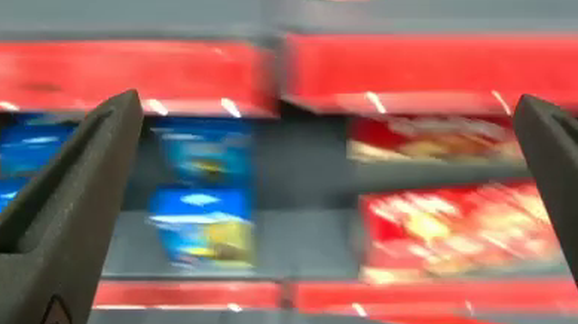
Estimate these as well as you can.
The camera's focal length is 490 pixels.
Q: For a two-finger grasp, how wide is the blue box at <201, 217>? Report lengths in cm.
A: around 9.6 cm
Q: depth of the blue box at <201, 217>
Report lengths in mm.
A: around 490 mm
